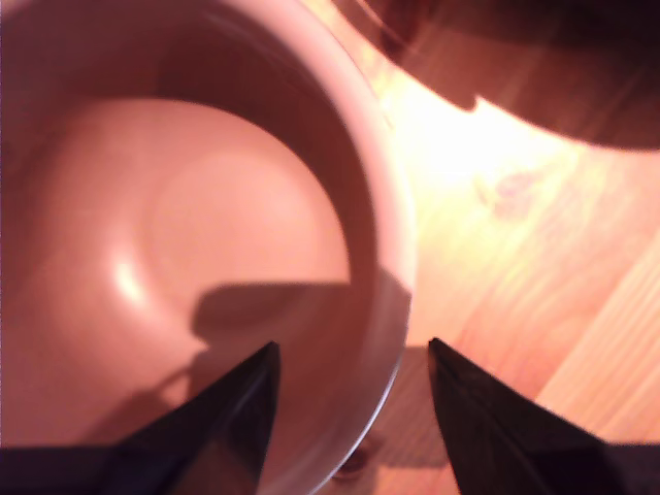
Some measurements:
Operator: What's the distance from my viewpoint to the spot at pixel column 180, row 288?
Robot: About 18.4 cm
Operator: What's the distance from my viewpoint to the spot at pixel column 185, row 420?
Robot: About 8.9 cm
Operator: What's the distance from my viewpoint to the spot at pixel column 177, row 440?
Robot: About 8.2 cm
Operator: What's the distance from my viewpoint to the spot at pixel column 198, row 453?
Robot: About 7.9 cm
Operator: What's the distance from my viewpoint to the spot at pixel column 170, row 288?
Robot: About 18.4 cm
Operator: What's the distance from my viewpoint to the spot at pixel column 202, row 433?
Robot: About 8.4 cm
